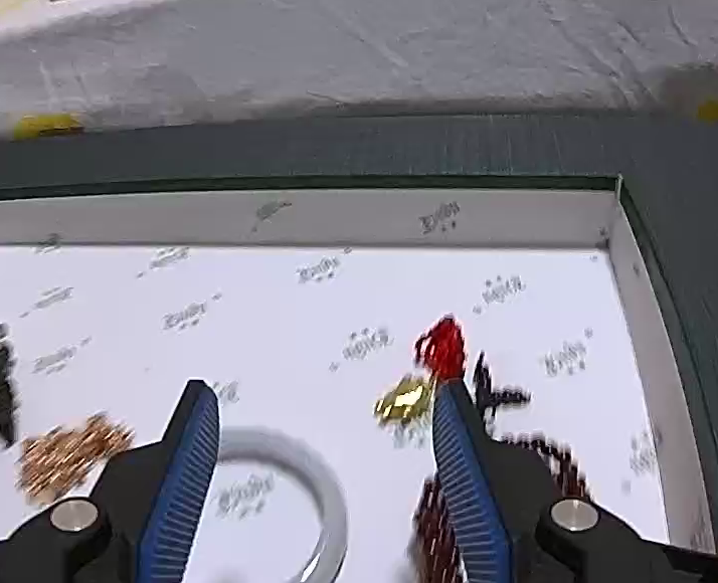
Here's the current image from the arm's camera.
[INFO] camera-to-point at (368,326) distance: 0.235 m
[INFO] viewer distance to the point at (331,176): 0.258 m
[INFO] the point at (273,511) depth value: 0.179 m
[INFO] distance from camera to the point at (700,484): 0.145 m
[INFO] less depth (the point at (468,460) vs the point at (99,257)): The point at (468,460)
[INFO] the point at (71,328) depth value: 0.249 m
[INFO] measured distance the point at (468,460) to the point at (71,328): 0.212 m
